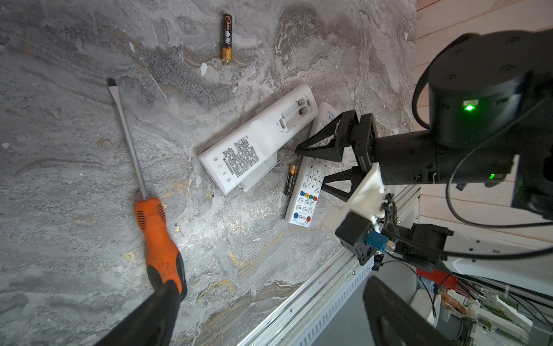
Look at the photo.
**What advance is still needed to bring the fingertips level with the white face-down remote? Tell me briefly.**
16.3 cm in the pointing direction.

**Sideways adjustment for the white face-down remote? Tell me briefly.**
Looks like 1.6 cm to the left.

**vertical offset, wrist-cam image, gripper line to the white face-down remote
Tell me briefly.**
A correction of 2.2 cm up.

